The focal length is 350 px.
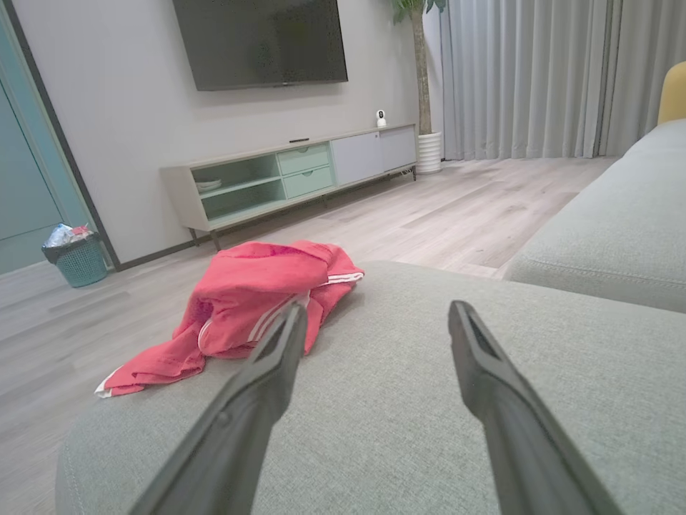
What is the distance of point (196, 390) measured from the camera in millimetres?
348

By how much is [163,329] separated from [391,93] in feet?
9.574

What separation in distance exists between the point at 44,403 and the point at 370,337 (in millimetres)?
1135

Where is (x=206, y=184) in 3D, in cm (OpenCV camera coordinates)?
(-77.6, -41.0, 211.8)

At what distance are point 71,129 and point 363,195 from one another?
187.5 cm

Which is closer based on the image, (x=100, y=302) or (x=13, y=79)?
(x=100, y=302)

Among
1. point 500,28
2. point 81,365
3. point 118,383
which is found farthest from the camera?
point 500,28

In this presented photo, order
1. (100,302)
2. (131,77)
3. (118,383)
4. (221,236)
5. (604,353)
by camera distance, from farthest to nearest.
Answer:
(221,236)
(131,77)
(100,302)
(118,383)
(604,353)

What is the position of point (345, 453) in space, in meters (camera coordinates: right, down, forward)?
(0.002, 0.136, 0.235)

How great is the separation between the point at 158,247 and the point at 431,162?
2467 millimetres

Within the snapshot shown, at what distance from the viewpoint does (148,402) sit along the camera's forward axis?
0.355 m

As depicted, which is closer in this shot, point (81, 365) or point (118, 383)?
point (118, 383)

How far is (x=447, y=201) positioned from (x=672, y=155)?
140.7 cm

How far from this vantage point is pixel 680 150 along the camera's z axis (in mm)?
1030

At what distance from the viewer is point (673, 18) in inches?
94.12

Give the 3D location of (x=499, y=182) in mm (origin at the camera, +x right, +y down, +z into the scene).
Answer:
(1195, -575, 2636)

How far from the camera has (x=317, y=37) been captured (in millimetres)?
2630

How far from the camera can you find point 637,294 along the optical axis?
17.77 inches

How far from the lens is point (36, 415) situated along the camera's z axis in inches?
37.63

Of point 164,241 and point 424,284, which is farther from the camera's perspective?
point 164,241

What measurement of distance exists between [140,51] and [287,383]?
8.123ft

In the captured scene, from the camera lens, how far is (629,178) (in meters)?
0.826

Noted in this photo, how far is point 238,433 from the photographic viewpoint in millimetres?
68
